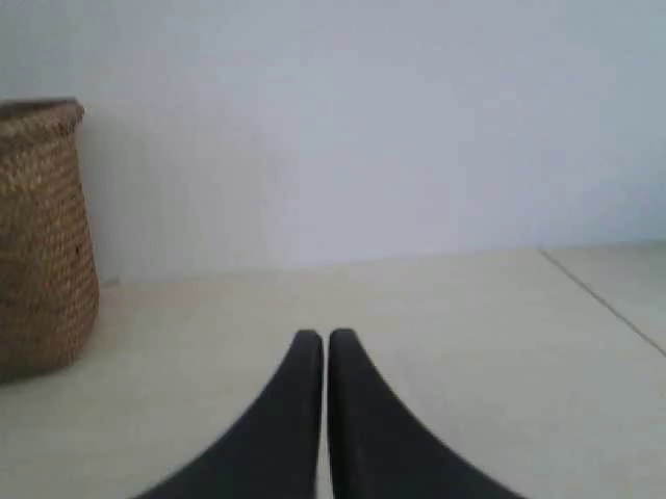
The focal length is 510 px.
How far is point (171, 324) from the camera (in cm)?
60.2
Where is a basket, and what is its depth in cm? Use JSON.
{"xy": [42, 240], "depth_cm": 47.9}
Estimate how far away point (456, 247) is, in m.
0.711
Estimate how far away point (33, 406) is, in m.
0.473
